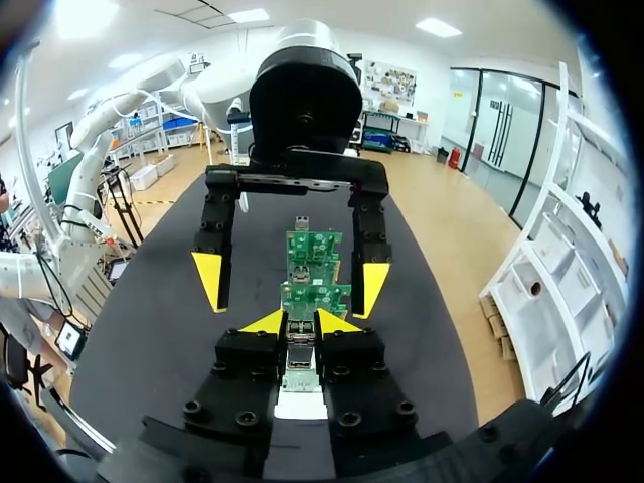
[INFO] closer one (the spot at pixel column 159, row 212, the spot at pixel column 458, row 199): the spot at pixel column 159, row 212
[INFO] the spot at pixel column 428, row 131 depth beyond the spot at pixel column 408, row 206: 177 cm
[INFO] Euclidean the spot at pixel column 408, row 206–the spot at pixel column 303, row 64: 227 cm
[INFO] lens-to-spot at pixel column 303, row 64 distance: 8 cm
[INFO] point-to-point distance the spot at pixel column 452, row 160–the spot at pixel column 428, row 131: 94 cm
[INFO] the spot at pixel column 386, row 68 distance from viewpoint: 310 cm
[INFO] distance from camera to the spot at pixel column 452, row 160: 344 cm
